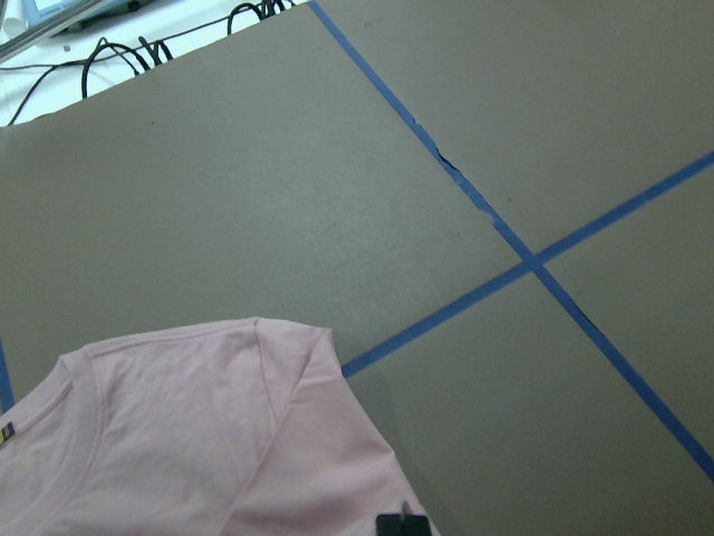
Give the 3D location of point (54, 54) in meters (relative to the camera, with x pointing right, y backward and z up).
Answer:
(-0.447, -0.754, 0.311)

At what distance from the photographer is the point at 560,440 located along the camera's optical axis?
1.097 feet

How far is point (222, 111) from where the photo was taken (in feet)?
1.69

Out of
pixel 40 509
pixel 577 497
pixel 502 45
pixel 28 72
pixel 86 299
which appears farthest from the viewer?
pixel 28 72

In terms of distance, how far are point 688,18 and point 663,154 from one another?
18.7 cm

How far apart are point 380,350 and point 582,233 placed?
185 mm

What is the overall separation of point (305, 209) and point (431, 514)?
256 mm

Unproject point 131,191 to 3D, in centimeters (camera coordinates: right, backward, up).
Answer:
(-21.0, -47.6, 6.9)

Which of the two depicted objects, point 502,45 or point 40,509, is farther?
point 502,45

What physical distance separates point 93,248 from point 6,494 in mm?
198

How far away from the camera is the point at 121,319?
412 millimetres

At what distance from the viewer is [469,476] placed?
32.9 centimetres

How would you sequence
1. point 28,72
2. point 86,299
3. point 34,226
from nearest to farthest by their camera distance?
point 86,299, point 34,226, point 28,72

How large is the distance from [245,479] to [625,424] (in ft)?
0.82

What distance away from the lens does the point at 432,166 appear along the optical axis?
1.493 ft

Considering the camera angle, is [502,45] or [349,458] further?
[502,45]

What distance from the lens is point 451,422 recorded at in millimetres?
347

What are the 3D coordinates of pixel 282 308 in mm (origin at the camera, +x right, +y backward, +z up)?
(-59, -401, -33)

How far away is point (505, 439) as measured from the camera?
33.8 cm

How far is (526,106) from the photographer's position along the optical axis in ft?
1.57

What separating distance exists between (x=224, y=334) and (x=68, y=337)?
0.13m

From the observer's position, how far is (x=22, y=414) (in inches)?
14.93
